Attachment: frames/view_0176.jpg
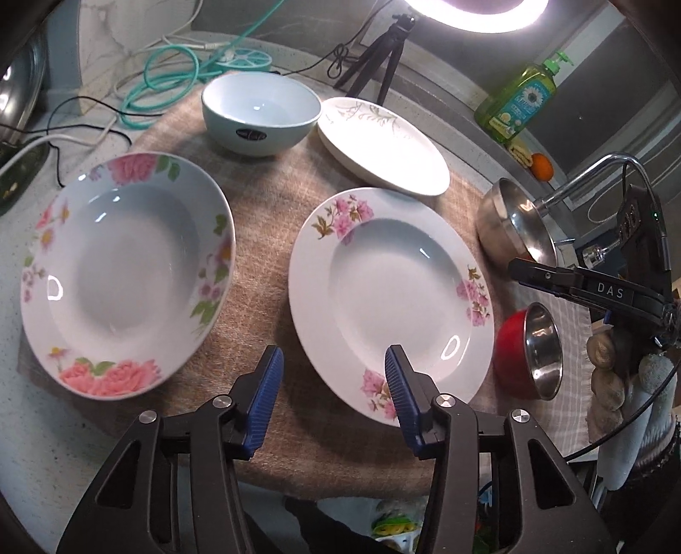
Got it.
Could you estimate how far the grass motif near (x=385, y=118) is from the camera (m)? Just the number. 0.321
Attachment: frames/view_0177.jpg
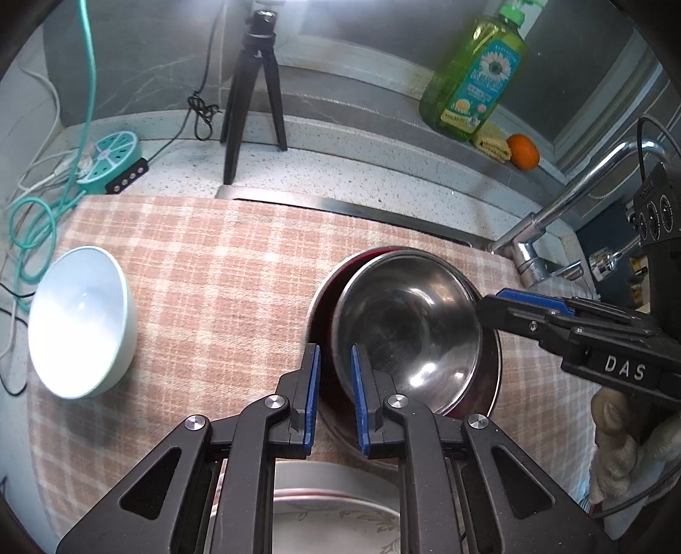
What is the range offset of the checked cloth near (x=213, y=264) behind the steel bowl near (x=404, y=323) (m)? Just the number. 0.045
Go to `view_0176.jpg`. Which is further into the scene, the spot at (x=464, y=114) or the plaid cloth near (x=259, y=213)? spot at (x=464, y=114)
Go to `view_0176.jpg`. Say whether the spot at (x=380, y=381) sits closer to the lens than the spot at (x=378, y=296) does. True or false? true
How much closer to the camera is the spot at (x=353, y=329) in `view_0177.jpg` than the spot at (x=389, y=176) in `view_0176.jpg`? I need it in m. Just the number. 0.142
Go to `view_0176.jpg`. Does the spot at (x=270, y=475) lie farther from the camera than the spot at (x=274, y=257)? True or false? false
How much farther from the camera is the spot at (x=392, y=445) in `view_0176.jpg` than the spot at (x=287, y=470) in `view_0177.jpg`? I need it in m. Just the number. 0.039
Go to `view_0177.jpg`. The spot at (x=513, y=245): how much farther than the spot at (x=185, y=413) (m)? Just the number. 0.152
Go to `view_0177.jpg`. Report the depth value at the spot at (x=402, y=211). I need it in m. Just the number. 0.347
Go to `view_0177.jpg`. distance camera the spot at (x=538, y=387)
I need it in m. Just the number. 0.248
